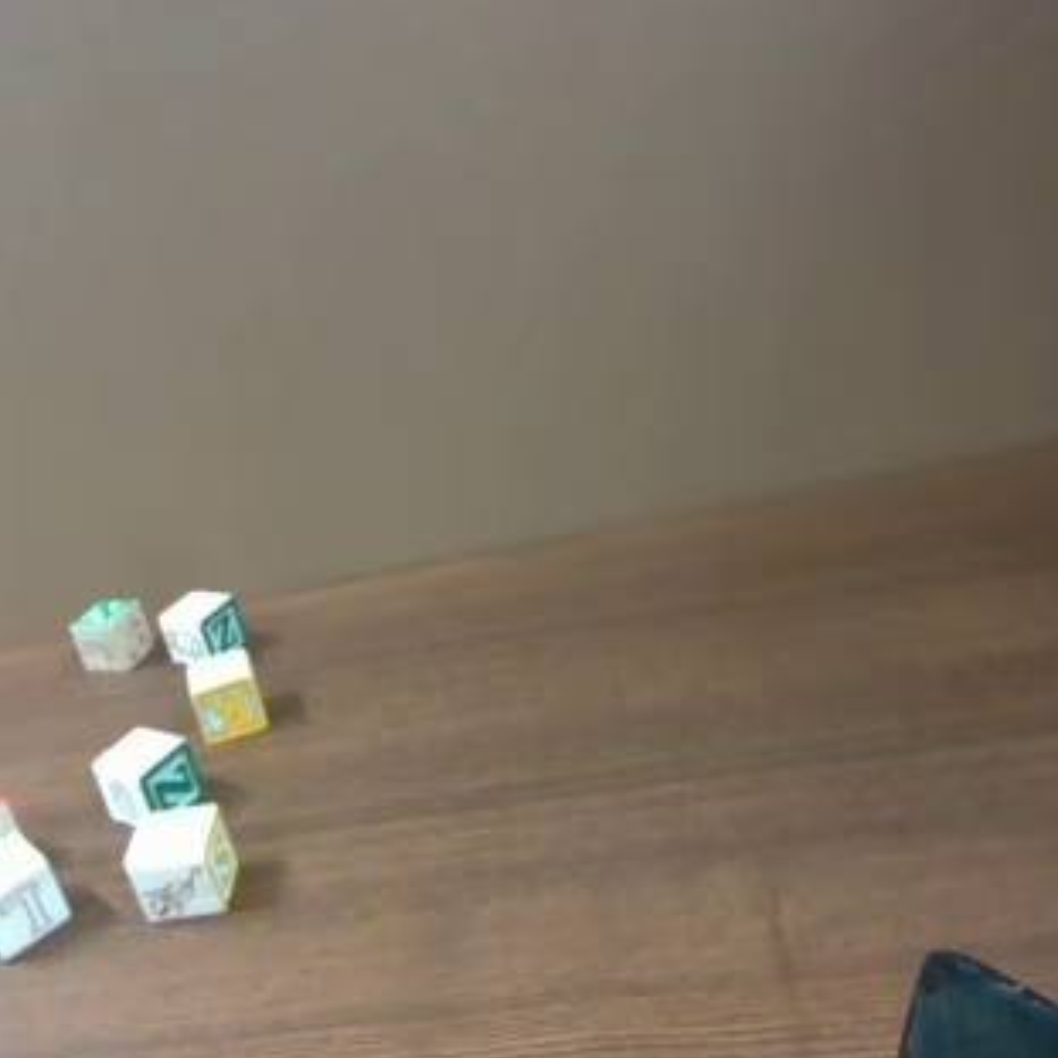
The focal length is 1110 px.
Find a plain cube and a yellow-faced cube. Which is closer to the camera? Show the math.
Plain cube: pixel (182, 858), depth ≈ 38.6 cm
Yellow-faced cube: pixel (219, 675), depth ≈ 50.9 cm
Depths: 38.6 < 50.9
Closer to the camera: plain cube
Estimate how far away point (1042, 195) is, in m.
0.539
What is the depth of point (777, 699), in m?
0.430
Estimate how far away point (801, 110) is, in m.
0.526
